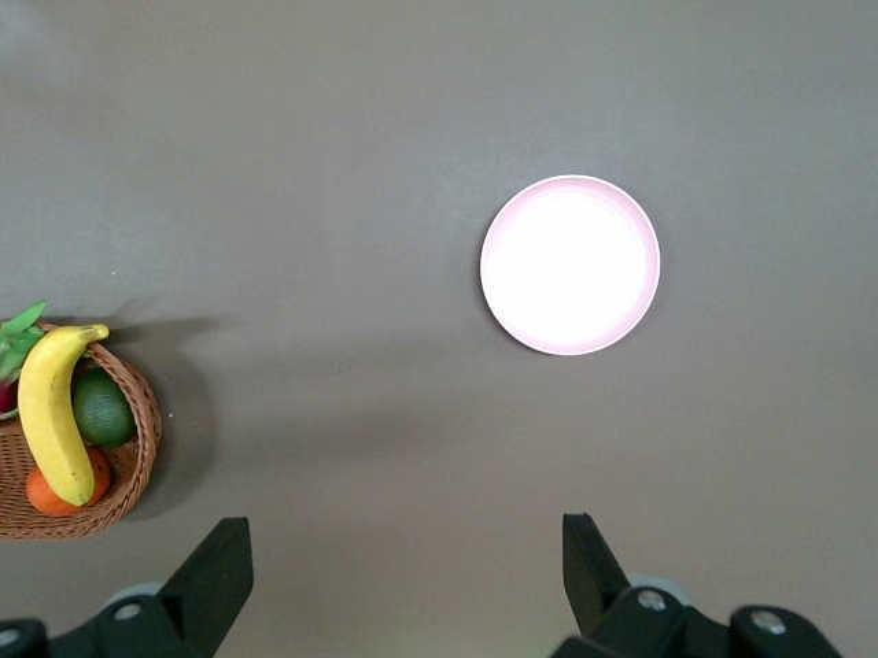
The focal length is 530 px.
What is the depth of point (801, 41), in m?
0.563
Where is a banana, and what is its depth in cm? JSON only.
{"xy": [52, 405], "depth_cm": 52.9}
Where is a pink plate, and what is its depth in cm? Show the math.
Pixel: (568, 265)
Opposite edges: (480, 265), (660, 265)
Apparent size = 660 − 480 = 180 px
Physical size ≈ 19.6 cm
Distance from the camera = focal length × physical size / apparent size = 530 × 19.6 / 180 = 57.7 cm
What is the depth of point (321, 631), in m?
0.669
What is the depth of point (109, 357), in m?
0.559
